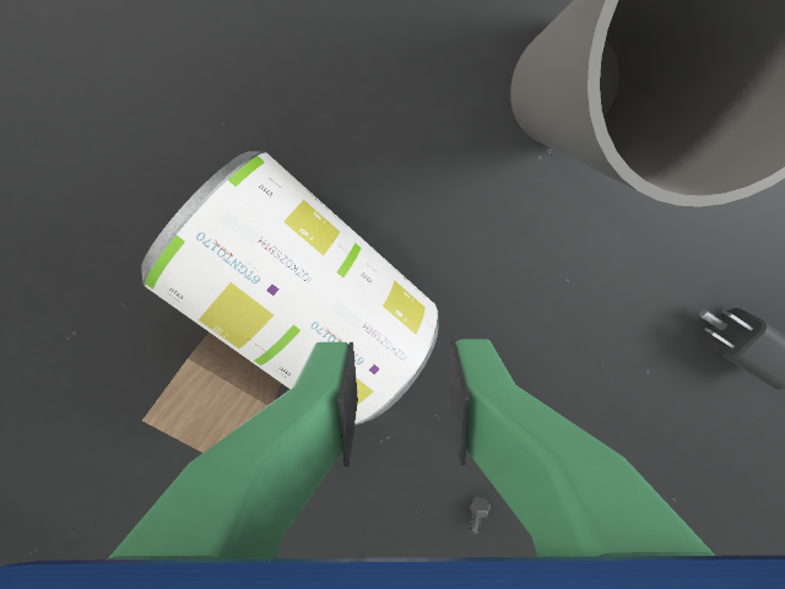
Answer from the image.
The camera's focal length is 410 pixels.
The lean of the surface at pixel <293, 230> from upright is 39°.
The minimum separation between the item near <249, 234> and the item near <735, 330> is 154 mm.
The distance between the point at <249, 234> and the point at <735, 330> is 260 mm.
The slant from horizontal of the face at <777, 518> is 0°.
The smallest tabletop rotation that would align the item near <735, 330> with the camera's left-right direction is 31°.
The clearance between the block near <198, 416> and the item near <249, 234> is 17 mm.
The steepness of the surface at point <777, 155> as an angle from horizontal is 83°.
